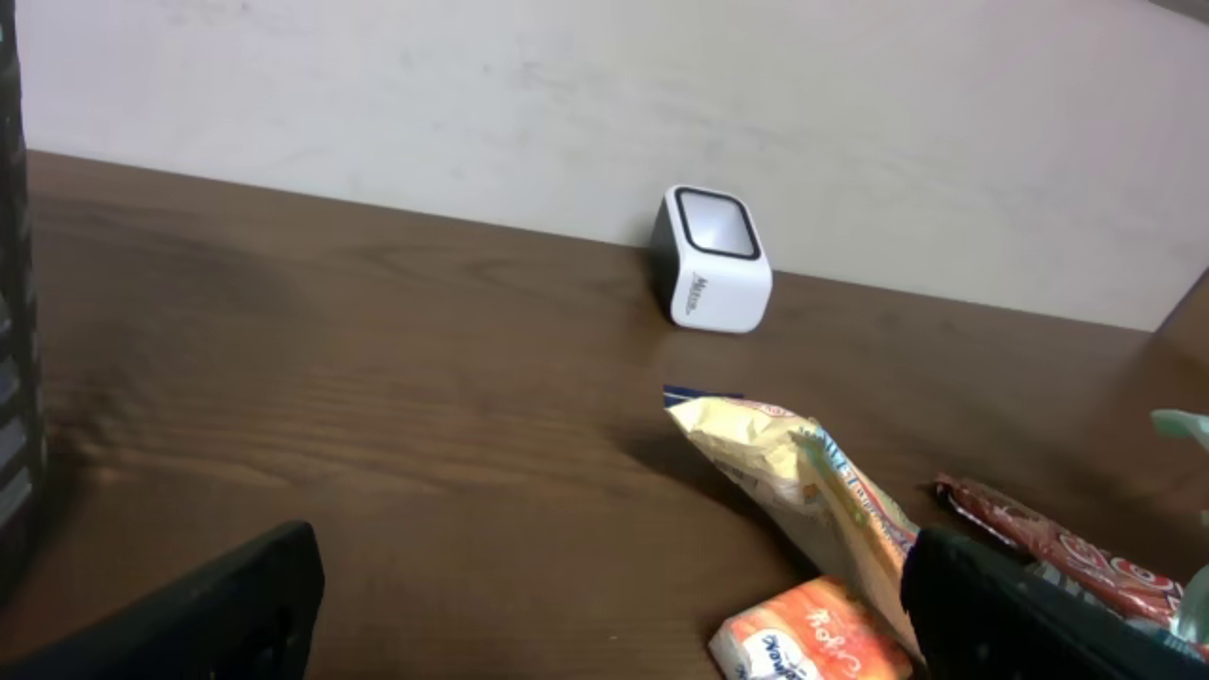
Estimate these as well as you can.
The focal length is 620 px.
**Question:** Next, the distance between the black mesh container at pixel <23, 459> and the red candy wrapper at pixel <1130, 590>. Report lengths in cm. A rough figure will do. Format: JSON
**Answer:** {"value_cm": 54}

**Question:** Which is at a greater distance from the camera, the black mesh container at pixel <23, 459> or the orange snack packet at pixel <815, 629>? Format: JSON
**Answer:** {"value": "orange snack packet"}

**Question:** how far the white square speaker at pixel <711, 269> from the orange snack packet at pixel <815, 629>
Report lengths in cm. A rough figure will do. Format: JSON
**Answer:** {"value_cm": 30}

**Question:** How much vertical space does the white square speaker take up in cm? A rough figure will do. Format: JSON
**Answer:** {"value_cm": 8}

